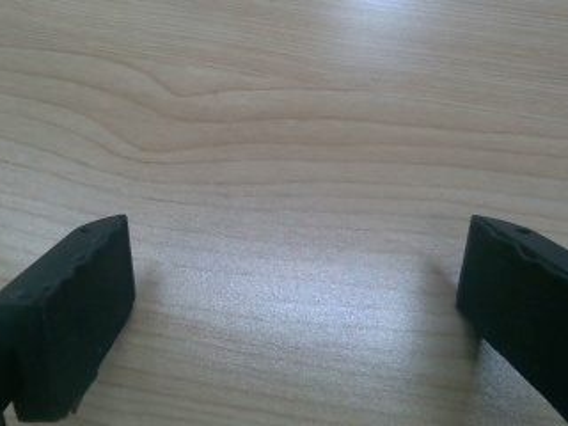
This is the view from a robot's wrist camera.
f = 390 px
| camera depth of the spot at pixel x=338, y=355 | 0.100 metres. |
| the spot at pixel x=433, y=181/the spot at pixel x=219, y=300 farther from lens | The spot at pixel x=433, y=181. |
| the spot at pixel x=158, y=167 depth estimate | 0.121 metres. |
| depth at the spot at pixel x=139, y=355 | 0.097 metres. |
| the spot at pixel x=270, y=160 depth | 0.125 metres. |
